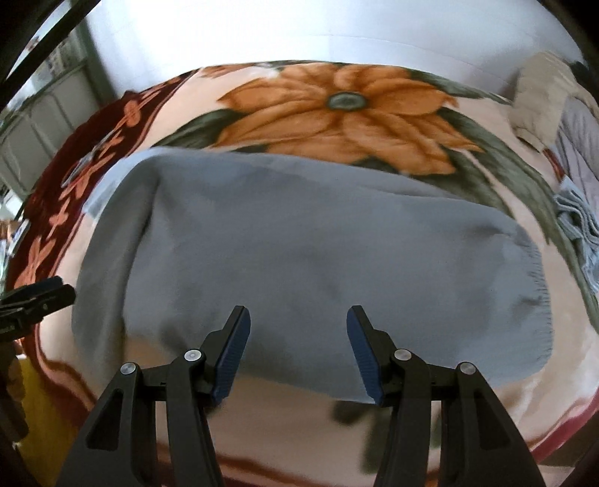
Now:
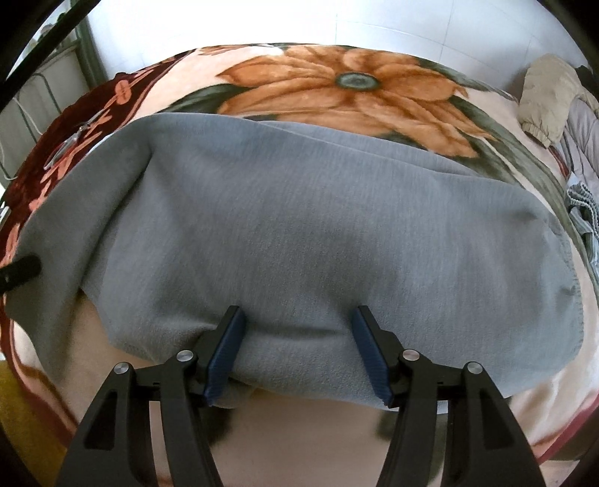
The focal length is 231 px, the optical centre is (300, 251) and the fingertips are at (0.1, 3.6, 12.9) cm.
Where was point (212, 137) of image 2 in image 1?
[209, 175]
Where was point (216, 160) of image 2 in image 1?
[214, 192]
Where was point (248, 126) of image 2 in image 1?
[237, 163]
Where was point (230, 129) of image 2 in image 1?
[222, 166]
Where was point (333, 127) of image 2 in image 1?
[313, 157]
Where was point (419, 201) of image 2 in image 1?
[382, 222]
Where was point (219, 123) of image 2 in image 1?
[214, 163]
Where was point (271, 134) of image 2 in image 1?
[256, 171]
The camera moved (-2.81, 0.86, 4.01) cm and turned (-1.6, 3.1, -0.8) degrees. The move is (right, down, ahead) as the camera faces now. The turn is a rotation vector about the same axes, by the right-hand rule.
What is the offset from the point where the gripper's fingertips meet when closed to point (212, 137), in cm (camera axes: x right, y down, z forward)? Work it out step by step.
Same point in image 1: (209, 175)
Lens distortion: too large to triangulate
Depth by eye ≈ 15.4 cm
Right of the camera ≈ -6.8 cm
Down from the camera ≈ -8.8 cm
From the fingertips = (right, down, depth) − fingertips = (-6.8, -8.8, 15.4) − (0.1, 3.6, 12.9) = (-6.9, -12.4, 2.5) cm
Would closing now pinch that exact spot? no
